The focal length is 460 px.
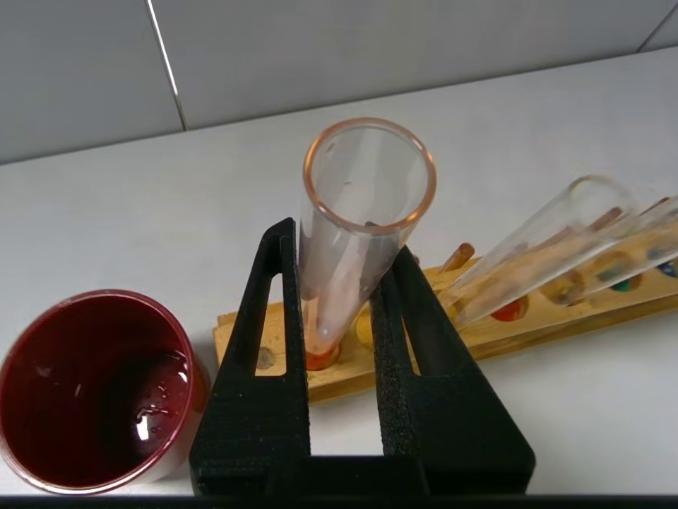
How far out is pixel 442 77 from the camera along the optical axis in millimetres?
380

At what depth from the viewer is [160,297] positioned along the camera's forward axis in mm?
287

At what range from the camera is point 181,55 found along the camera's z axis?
0.287 meters

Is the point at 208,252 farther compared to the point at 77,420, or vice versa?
the point at 208,252

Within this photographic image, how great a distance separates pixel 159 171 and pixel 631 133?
0.372m

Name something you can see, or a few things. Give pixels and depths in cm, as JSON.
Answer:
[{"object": "wooden rack", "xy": [523, 326], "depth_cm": 21.2}, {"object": "dark red cup", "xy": [91, 389], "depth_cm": 23.6}]

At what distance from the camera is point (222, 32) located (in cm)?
28.3

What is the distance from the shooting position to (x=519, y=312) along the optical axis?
21.3 centimetres

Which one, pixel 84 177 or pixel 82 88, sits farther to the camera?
pixel 84 177

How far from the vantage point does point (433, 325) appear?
9.4cm

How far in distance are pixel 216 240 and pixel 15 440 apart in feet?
0.554

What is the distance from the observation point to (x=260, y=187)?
329 millimetres

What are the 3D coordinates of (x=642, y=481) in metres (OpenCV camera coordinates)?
(0.170, 0.128, 0.275)

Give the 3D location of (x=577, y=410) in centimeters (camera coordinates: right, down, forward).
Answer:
(14.2, 9.3, 28.8)

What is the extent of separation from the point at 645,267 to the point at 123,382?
0.278m

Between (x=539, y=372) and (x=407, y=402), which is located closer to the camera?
(x=407, y=402)

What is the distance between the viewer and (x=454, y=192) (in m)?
0.343

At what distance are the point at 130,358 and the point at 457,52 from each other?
1.056 ft
